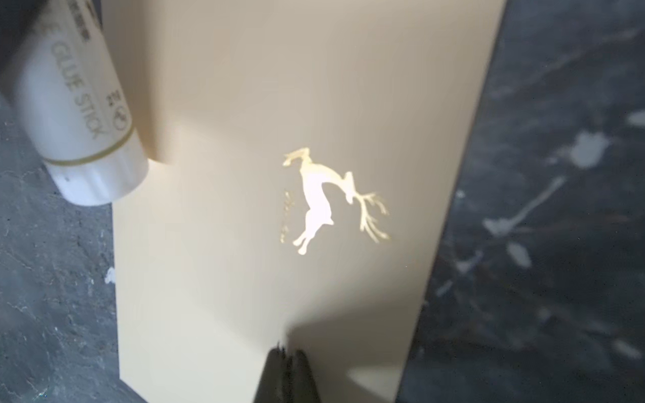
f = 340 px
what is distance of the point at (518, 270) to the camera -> 6.9 cm
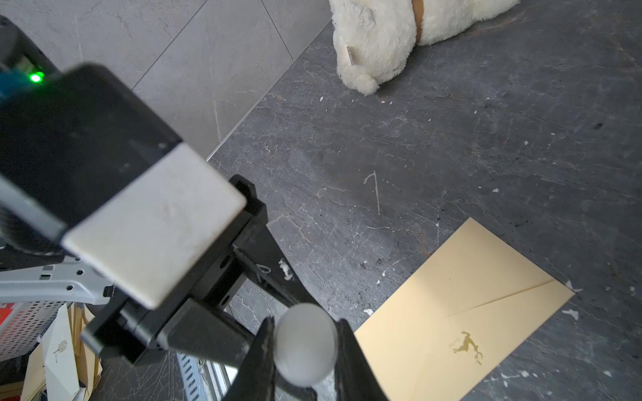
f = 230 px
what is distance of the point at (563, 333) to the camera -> 22.1 cm
